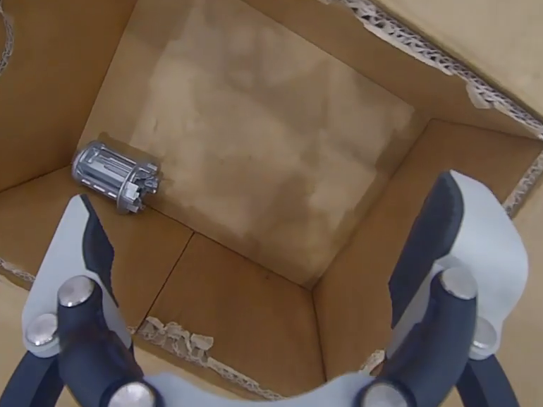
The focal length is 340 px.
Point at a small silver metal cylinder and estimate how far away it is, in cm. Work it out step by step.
Pixel: (118, 178)
Edge pixels: (81, 149), (148, 194)
Apparent size = √((148 - 81)² + (194 - 149)²) = 81 px
Actual size ≈ 7.1 cm
Depth = focal length × actual size / apparent size = 340 × 7.1 / 81 = 29.8 cm
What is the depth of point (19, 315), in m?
0.204
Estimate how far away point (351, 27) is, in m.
0.200
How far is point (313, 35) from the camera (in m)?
0.283
